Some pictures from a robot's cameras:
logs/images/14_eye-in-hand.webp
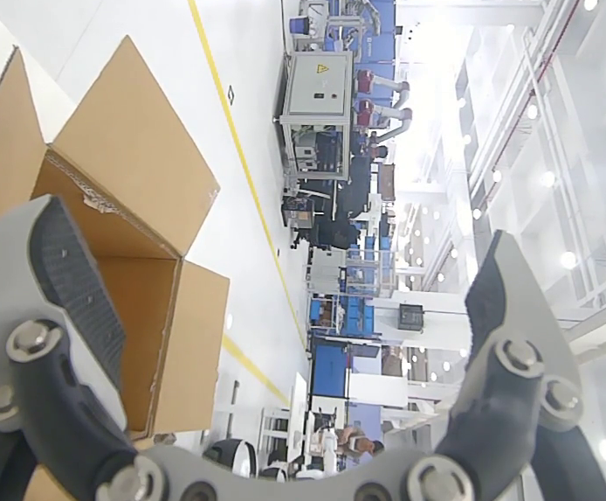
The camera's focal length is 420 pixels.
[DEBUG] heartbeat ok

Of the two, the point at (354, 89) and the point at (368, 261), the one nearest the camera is the point at (354, 89).
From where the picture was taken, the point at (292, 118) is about 4.84 m away.
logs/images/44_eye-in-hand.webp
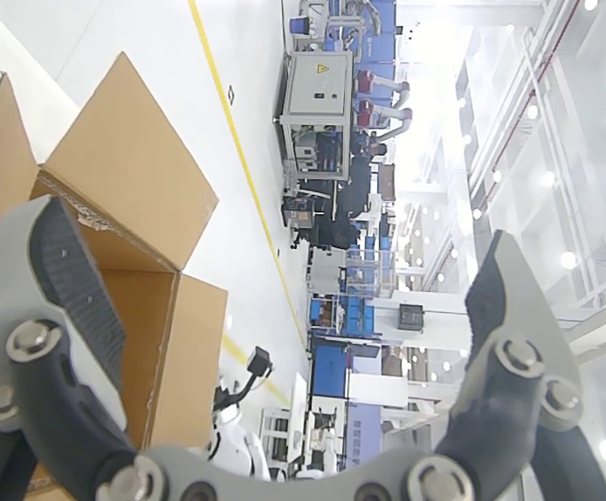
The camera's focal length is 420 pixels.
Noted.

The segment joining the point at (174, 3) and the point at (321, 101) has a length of 2.90 m.
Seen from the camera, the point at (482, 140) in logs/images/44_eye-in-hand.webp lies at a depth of 7.30 m.
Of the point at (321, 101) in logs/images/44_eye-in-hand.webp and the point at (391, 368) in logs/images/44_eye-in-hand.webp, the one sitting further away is the point at (391, 368) in logs/images/44_eye-in-hand.webp.
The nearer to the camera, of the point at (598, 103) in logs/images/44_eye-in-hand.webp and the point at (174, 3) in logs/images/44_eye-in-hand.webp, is the point at (174, 3) in logs/images/44_eye-in-hand.webp.
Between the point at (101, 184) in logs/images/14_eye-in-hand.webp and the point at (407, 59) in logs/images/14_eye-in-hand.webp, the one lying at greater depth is the point at (407, 59) in logs/images/14_eye-in-hand.webp.
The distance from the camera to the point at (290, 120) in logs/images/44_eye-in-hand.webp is 4.87 m.
